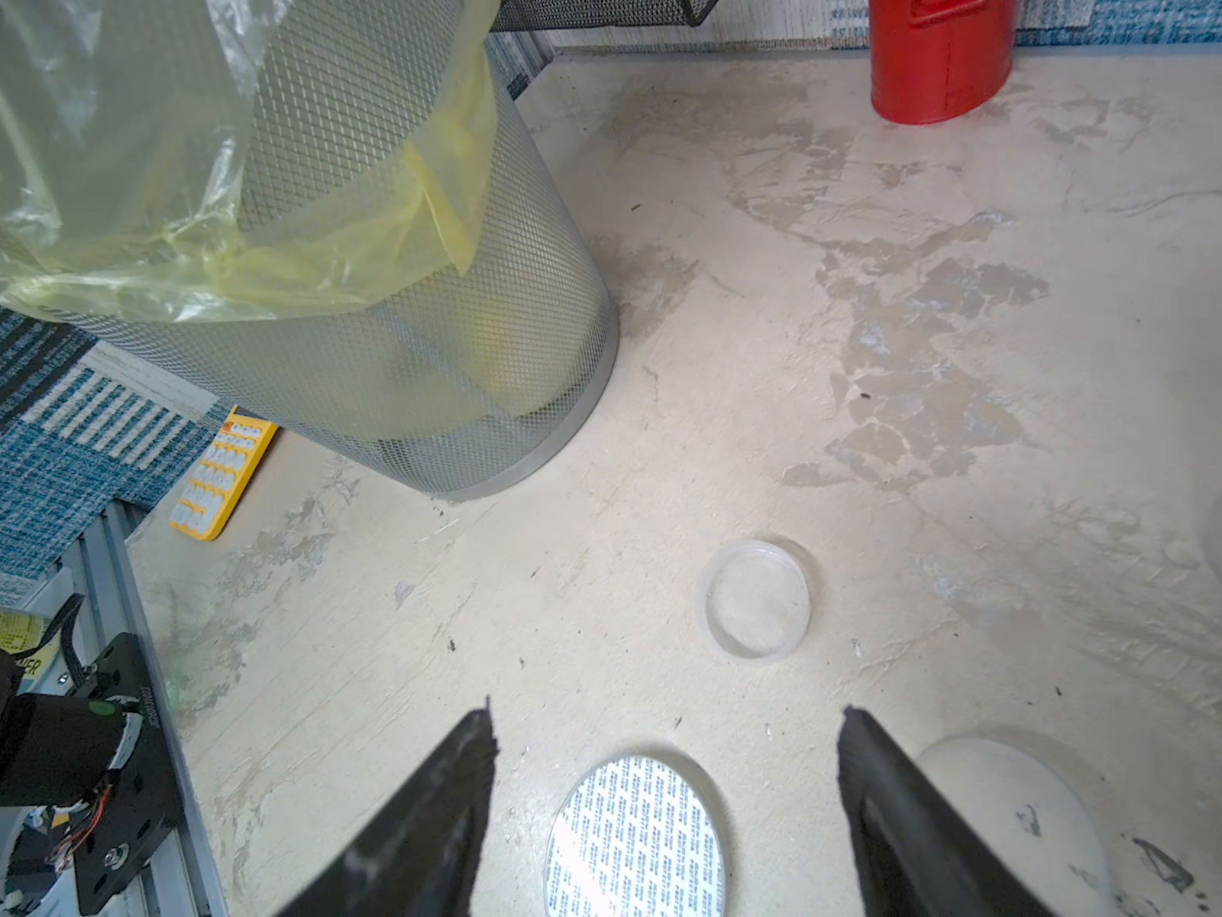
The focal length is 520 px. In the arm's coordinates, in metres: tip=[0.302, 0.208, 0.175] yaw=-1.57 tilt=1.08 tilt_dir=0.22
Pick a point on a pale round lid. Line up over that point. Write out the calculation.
Pale round lid: at (1003, 809)
Where the gripper would land: (805, 785)
Offset right in the picture: about 0.073 m
Offset up in the picture: about -0.007 m
Picture right, in the arm's axes = (cos(yaw), sin(yaw)) = (cos(-1.57), sin(-1.57)) = (0.001, -1.000)
Picture up, in the arm's axes = (-sin(yaw), cos(yaw)) = (1.000, 0.001)
Move = offset right * picture right + offset up * picture up = 0.073 * (0.001, -1.000) + (-0.007) * (1.000, 0.001) = (-0.007, -0.073) m
New position = tip + move = (0.302, 0.208) + (-0.007, -0.073) = (0.295, 0.135) m
Length of the move = sqrt((-0.007)^2 + (-0.073)^2) = 0.073 m
Already lined up (within 0.02 m)? 0.073 >= 0.02, so no
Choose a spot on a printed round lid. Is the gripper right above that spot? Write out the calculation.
Printed round lid: at (636, 841)
Where the gripper would land: (805, 785)
Offset right in the picture: about -0.075 m
Offset up in the picture: about -0.020 m
Picture right, in the arm's axes = (cos(yaw), sin(yaw)) = (cos(-1.57), sin(-1.57)) = (0.001, -1.000)
Picture up, in the arm's axes = (-sin(yaw), cos(yaw)) = (1.000, 0.001)
Move = offset right * picture right + offset up * picture up = -0.075 * (0.001, -1.000) + (-0.020) * (1.000, 0.001) = (-0.020, 0.075) m
New position = tip + move = (0.302, 0.208) + (-0.020, 0.075) = (0.282, 0.283) m
Length of the move = sqrt((-0.020)^2 + 0.075^2) = 0.078 m
Lined up (within 0.02 m)? 0.078 >= 0.02, so no
